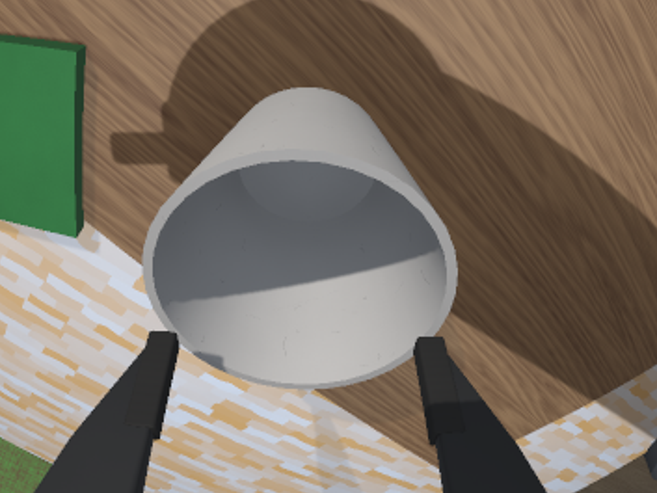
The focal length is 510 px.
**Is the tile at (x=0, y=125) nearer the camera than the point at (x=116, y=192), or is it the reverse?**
tile at (x=0, y=125)

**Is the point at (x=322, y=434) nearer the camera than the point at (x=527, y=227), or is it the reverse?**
point at (x=527, y=227)

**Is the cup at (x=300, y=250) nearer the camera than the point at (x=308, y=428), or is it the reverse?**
cup at (x=300, y=250)

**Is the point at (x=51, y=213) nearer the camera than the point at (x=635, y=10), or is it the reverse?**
point at (x=635, y=10)

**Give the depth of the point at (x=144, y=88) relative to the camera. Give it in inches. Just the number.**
7

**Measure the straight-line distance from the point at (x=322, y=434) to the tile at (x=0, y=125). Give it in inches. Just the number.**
11

